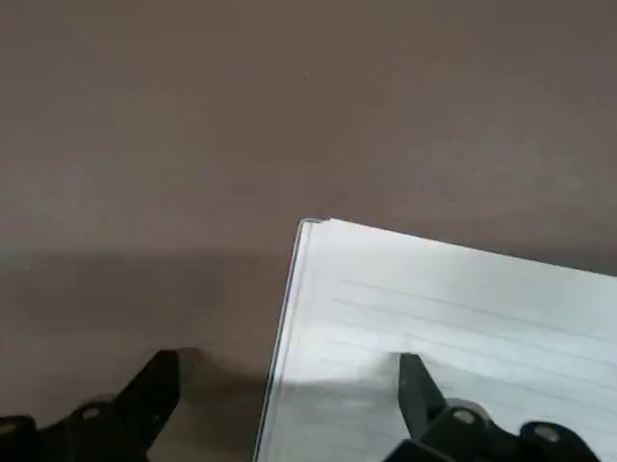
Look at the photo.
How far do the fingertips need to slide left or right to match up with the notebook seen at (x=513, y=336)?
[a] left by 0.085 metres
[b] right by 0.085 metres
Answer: b
